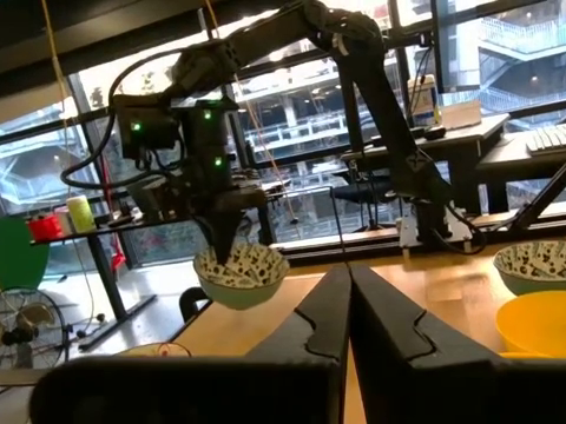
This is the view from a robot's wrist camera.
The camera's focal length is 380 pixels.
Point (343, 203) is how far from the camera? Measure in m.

2.81 m.

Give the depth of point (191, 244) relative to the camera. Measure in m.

3.38 m.

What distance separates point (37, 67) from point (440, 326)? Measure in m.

3.89 m.

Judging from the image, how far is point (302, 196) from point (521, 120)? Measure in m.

1.69 m.

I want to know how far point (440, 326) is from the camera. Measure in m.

0.07 m.

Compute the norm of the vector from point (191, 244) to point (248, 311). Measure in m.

2.91 m.

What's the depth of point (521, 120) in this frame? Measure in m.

2.54 m.

